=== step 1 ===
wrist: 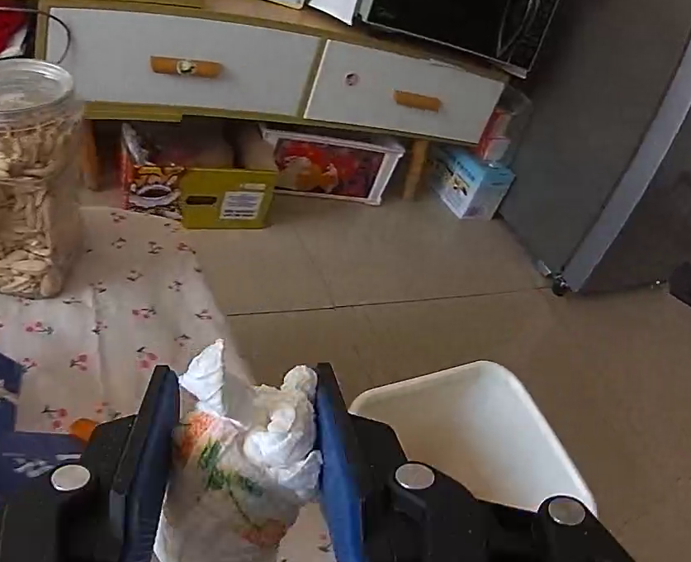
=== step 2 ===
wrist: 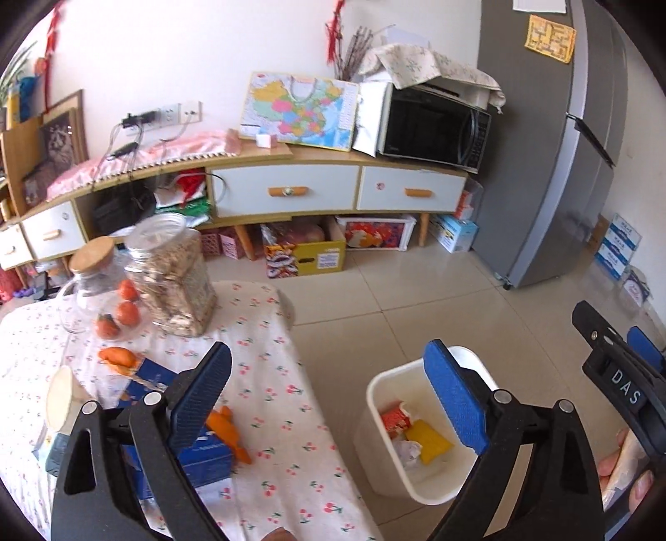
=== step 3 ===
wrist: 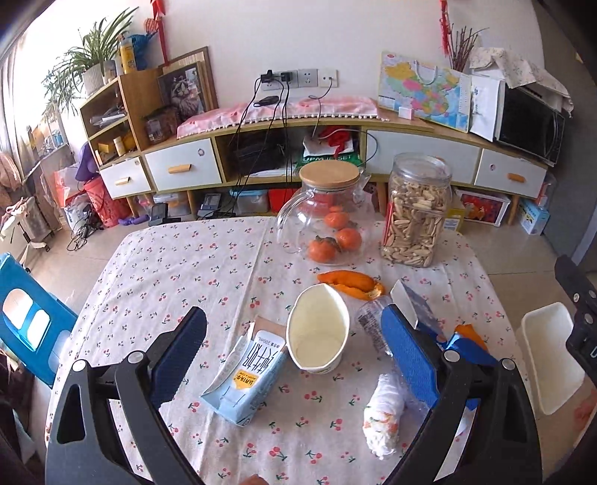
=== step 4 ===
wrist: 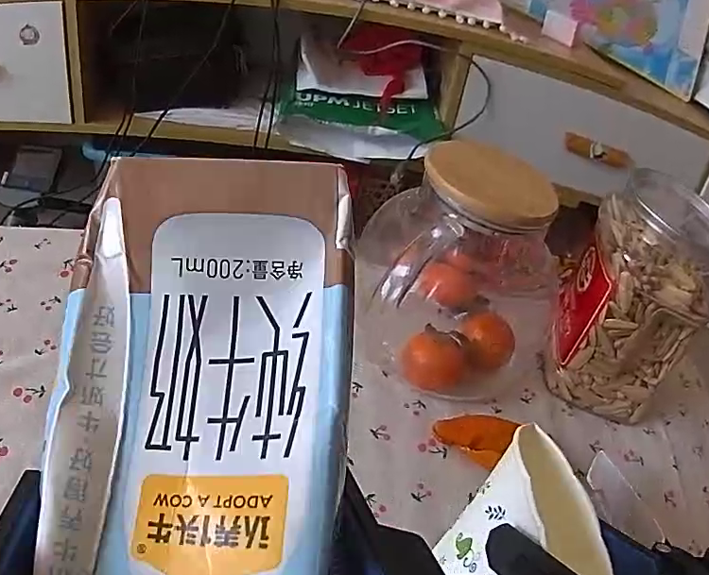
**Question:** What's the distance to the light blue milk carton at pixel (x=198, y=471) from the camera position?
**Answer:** 9 centimetres

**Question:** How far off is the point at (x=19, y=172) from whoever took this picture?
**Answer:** 80 centimetres

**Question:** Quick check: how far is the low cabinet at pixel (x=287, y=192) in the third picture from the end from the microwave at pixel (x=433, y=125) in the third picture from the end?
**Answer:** 54 centimetres

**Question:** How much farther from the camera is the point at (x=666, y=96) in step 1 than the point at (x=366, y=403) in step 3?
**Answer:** 71 centimetres

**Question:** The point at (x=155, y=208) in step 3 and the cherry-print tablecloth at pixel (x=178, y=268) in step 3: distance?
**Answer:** 80 centimetres

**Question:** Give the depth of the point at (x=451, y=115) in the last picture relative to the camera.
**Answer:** 82 centimetres

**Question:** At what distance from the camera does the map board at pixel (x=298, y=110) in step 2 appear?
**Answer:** 79 centimetres

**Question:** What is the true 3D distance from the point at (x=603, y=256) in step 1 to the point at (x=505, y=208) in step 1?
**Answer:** 34 centimetres

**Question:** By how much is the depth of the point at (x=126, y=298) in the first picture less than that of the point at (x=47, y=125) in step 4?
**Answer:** 43 centimetres

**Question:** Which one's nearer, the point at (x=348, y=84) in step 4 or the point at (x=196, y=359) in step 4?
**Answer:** the point at (x=196, y=359) in step 4

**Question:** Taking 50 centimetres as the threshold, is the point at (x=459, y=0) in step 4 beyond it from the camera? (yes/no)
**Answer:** yes

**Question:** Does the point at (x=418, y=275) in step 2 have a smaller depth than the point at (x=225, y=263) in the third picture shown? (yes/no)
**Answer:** no

